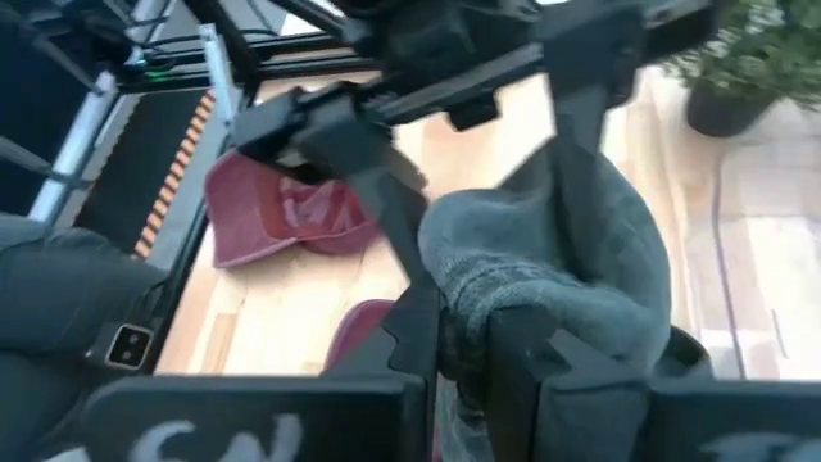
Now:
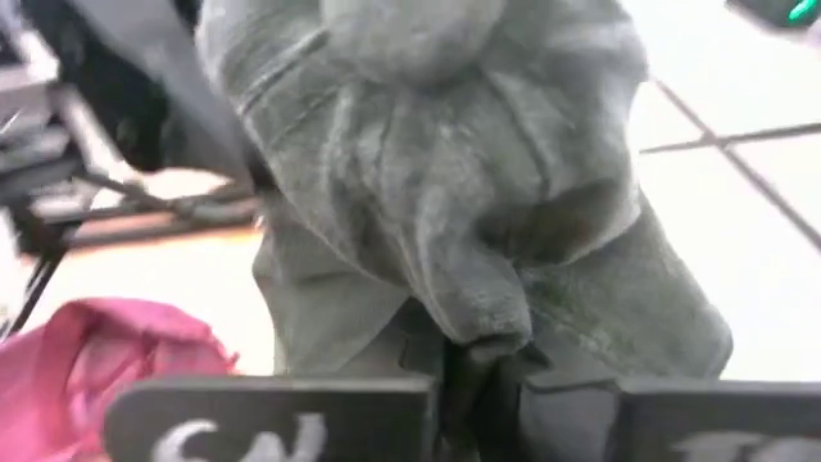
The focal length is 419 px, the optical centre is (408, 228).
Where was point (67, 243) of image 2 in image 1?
[264, 72]
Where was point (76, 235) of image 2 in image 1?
[272, 66]
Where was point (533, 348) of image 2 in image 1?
on the gripper
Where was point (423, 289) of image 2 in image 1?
moved
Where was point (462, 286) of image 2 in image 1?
moved
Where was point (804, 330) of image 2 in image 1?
out of view
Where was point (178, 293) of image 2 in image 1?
hidden
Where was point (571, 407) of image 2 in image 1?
on the gripper
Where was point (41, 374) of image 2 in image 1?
[261, 178]
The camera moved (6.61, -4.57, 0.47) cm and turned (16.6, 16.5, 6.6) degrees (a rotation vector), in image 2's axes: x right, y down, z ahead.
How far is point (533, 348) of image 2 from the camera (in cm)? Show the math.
Match in image 1: it moves with the camera, so can't triangulate
Estimated depth: about 6.7 cm
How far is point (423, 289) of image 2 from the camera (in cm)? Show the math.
Match in image 1: it moved, so can't triangulate
Estimated depth: about 7.5 cm
